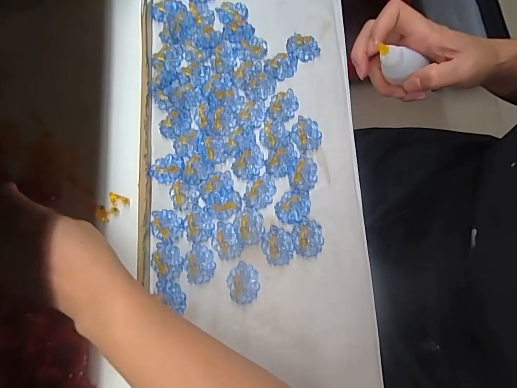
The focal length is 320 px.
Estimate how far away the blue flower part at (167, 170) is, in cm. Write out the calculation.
Edge pixels: (150, 169), (182, 169)
Actual span ≈ 3.4 cm
Span in the image = 182 - 150 = 32 px
Depth = focal length × actual span / span in the image = 320 × 3.4 / 32 = 34.0 cm
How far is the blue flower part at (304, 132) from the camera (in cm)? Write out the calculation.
Edge pixels: (302, 116), (302, 152)
Actual span ≈ 3.9 cm
Span in the image = 152 - 116 = 36 px
Depth = focal length × actual span / span in the image = 320 × 3.9 / 36 = 34.7 cm
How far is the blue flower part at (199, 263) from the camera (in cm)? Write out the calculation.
Edge pixels: (200, 243), (200, 284)
Actual span ≈ 4.1 cm
Span in the image = 284 - 243 = 41 px
Depth = focal length × actual span / span in the image = 320 × 4.1 / 41 = 32.0 cm
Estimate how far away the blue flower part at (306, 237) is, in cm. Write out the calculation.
Edge pixels: (307, 217), (307, 257)
Actual span ≈ 3.9 cm
Span in the image = 257 - 217 = 40 px
Depth = focal length × actual span / span in the image = 320 × 3.9 / 40 = 31.2 cm
